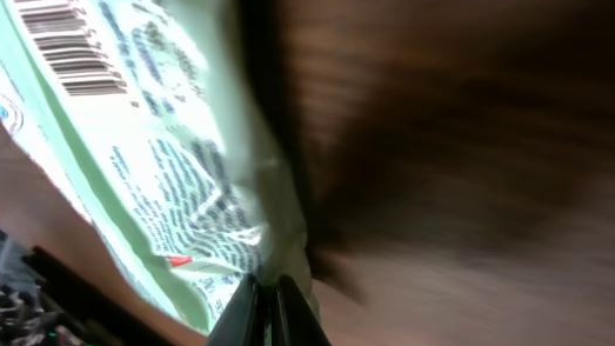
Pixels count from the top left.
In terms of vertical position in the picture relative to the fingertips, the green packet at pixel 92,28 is further up.
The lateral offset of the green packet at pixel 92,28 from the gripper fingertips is 1 in left.
